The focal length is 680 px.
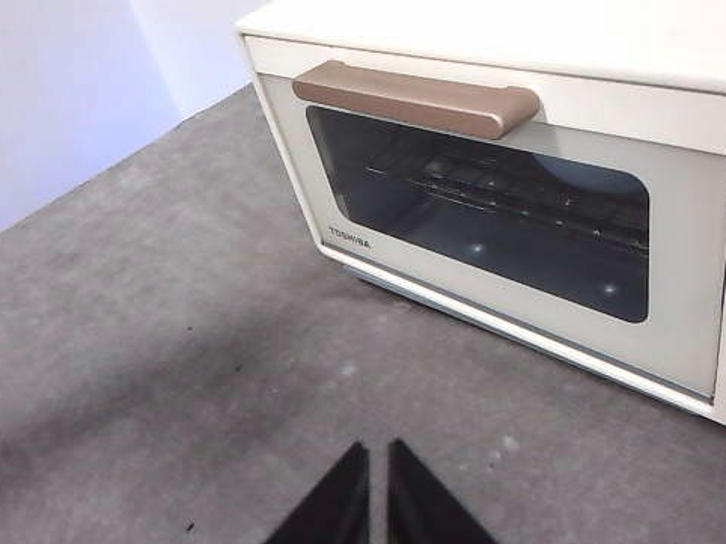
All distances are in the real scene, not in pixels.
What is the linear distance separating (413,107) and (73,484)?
324 millimetres

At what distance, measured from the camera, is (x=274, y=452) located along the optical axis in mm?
414

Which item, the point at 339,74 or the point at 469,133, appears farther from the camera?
the point at 339,74

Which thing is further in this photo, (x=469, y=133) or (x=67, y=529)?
(x=67, y=529)

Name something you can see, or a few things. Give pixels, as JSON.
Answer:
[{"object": "oven", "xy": [559, 196]}]

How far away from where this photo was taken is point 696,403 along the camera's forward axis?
331 mm

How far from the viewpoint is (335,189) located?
0.45 m

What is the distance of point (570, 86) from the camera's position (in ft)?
0.89

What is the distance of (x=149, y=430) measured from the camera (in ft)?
1.50

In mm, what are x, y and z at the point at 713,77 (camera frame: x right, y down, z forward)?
(117, -65, 230)

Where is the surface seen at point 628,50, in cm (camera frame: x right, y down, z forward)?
(10.0, -8.3, 25.8)

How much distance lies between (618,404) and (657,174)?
0.530ft

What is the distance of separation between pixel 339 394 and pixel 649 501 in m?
0.19

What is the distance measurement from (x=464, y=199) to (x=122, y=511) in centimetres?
27.5

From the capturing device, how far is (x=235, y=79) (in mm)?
910

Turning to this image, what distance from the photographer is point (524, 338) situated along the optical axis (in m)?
0.40

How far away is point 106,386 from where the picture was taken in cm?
50.3

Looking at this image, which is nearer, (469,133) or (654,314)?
(469,133)
